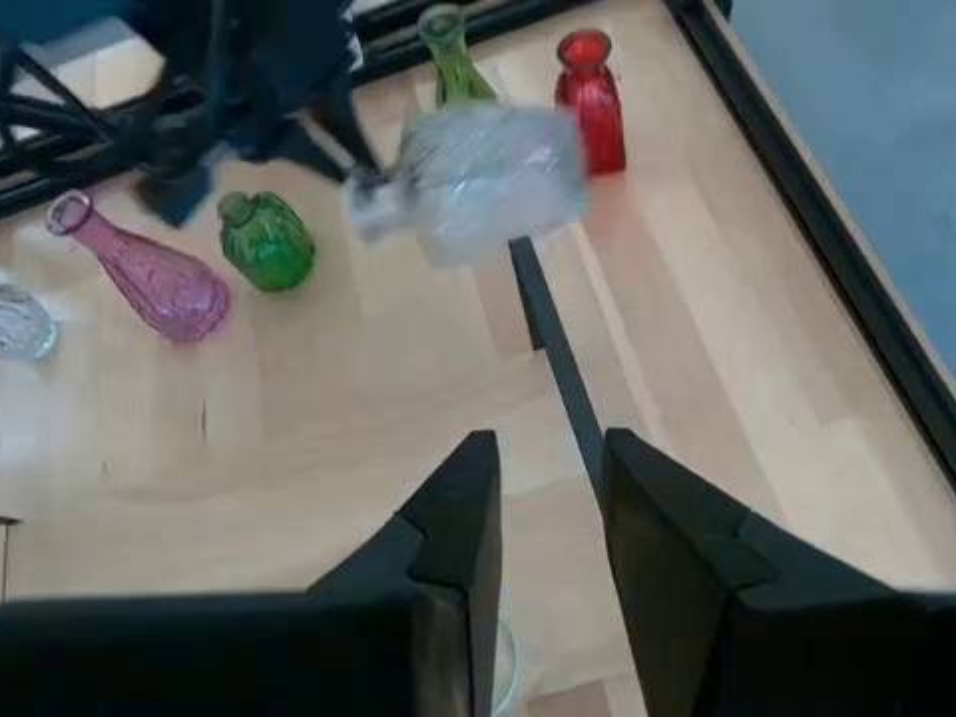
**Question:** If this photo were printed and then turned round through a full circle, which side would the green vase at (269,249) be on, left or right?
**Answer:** Left.

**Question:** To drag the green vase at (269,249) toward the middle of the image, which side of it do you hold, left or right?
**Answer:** Right.

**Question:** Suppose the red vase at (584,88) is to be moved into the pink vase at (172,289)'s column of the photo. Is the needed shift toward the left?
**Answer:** Yes.

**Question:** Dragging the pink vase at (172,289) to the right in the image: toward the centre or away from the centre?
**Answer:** Toward the centre.

